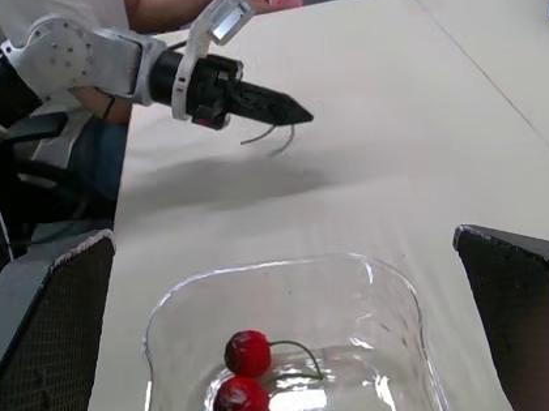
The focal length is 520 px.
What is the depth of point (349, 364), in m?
0.325
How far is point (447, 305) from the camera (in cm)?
34.0
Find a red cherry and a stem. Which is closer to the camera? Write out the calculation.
Red cherry: at (242, 401), depth ≈ 29.9 cm
Stem: at (285, 342), depth ≈ 33.4 cm
Depths: 29.9 < 33.4
Answer: red cherry
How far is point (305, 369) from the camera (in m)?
0.328
